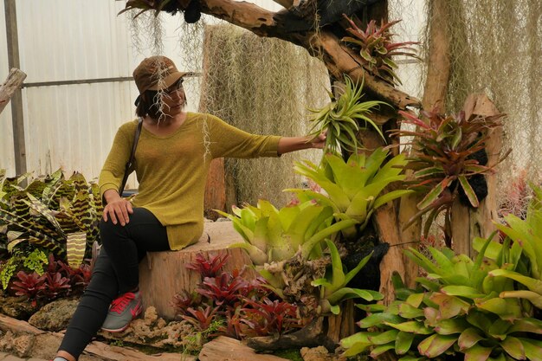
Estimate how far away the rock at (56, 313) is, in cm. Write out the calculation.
Edges: (28, 322), (78, 299)
True size ≈ 27.0 cm
Apparent size = √((78 - 28)² + (322 - 299)²) = 55 px
Focal length ≈ 690 px
Depth = focal length · true size / apparent size = 690 · 27.0 / 55 = 338.7 cm
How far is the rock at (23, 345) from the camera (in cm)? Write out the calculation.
Edges: (23, 334), (23, 357)
True size ≈ 11.0 cm
Apparent size = 357 - 334 = 23 px
Depth = focal length · true size / apparent size = 690 · 11.0 / 23 = 330.0 cm
